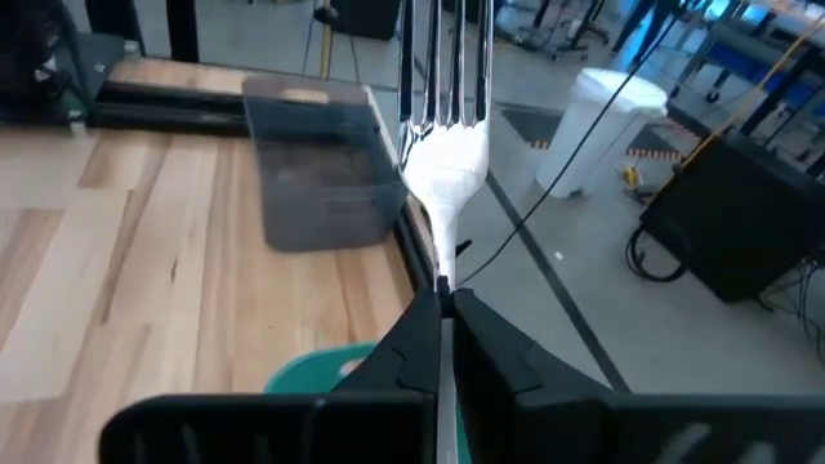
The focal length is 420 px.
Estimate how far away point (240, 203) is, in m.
0.416
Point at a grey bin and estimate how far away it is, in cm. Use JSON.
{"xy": [333, 192], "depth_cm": 35.0}
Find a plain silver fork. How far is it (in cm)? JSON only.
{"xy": [445, 146], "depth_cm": 11.5}
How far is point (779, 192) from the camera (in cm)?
163.9
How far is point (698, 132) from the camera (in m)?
3.443
